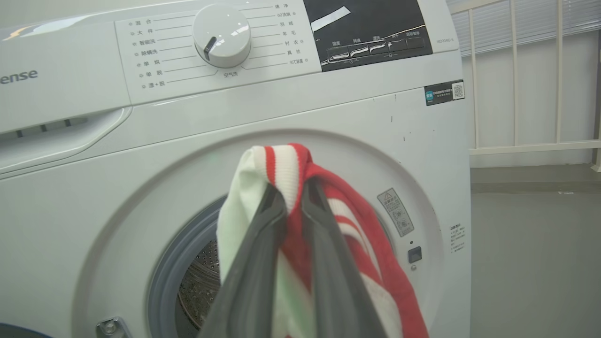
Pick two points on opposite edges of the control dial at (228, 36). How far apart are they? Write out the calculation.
True size: about 5.3 cm
Edge pixels: (192, 36), (250, 36)
Size in pixels = 250 - 192 = 58 px
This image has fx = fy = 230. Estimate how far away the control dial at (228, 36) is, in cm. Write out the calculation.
Distance from the camera = focal length * true size / size in pixels = 230 * 5.3 / 58 = 21.0 cm
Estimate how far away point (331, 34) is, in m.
0.261
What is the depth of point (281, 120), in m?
0.255
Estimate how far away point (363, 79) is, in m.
0.271
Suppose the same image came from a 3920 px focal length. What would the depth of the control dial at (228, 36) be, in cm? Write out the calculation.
Distance from the camera = focal length * true size / size in pixels = 3920 * 5.3 / 58 = 358.2 cm
